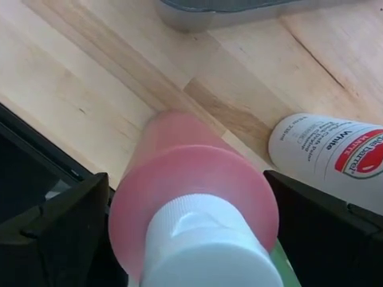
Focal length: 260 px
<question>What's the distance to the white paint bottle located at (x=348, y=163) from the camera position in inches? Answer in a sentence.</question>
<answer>The range from the camera to the white paint bottle located at (x=348, y=163) is 5.0 inches.</answer>
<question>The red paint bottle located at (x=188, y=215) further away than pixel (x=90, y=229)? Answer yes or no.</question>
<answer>no</answer>
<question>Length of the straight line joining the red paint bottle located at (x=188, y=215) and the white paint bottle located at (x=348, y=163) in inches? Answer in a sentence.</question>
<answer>A straight line from the red paint bottle located at (x=188, y=215) to the white paint bottle located at (x=348, y=163) would be 3.9 inches long.</answer>
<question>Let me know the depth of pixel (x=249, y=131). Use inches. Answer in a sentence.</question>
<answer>Relative to the camera, pixel (x=249, y=131) sits at a depth of 8.3 inches.</answer>
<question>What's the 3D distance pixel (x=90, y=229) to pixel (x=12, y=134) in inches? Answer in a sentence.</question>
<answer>Between pixel (x=90, y=229) and pixel (x=12, y=134), the distance is 6.0 inches.</answer>
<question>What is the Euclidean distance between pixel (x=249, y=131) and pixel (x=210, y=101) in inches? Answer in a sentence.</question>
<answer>Pixel (x=210, y=101) lies at a distance from pixel (x=249, y=131) of about 1.6 inches.</answer>
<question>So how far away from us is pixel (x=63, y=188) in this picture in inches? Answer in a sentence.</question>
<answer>Pixel (x=63, y=188) sits 8.0 inches from the camera.</answer>
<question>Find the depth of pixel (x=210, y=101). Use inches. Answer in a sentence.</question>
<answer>The estimated depth of pixel (x=210, y=101) from the camera is 8.0 inches.</answer>
